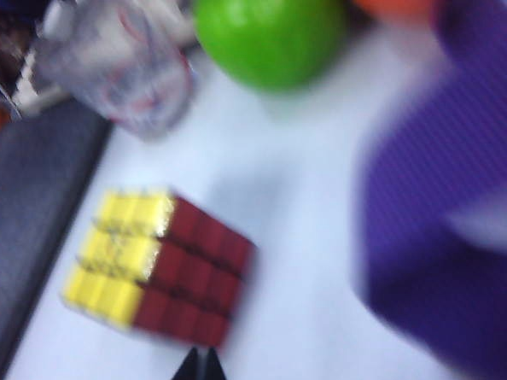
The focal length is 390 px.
From what the wrist cam shows, up or down to be dead-on the green apple @ (272, 44)? -> Up.
Which way is the green apple @ (272, 44), left or right of the gripper jaws? -> Right.
Along the approach direction, how far must the gripper still advance to reach the green apple @ (272, 44)? -> 13.4 centimeters.
